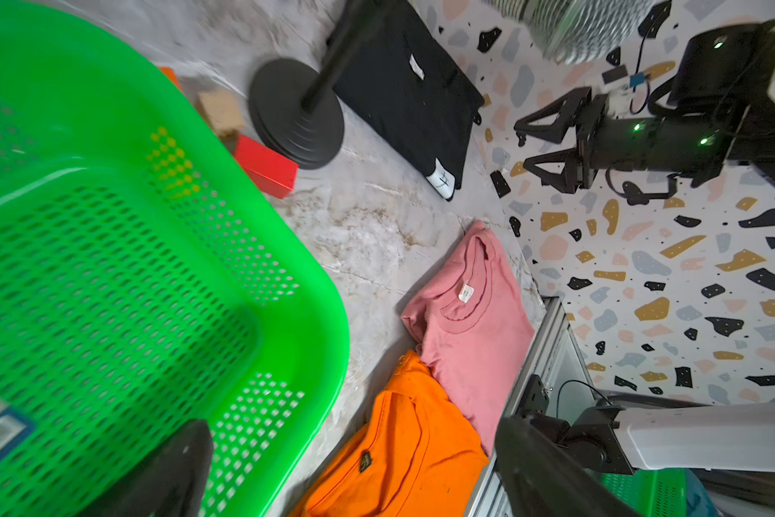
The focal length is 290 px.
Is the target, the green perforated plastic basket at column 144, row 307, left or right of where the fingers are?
left

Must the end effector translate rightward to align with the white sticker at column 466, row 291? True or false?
true

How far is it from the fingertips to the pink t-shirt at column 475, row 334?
around 0.383 metres

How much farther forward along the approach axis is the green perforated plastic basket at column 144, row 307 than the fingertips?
around 0.122 metres

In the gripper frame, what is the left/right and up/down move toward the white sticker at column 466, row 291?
0.160 metres right and 0.133 metres down

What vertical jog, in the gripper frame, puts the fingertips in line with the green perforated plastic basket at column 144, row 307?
0.038 metres down

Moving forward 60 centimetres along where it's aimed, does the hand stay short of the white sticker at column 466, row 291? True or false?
false

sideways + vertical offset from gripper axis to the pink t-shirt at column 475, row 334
0.177 metres right and 0.192 metres down

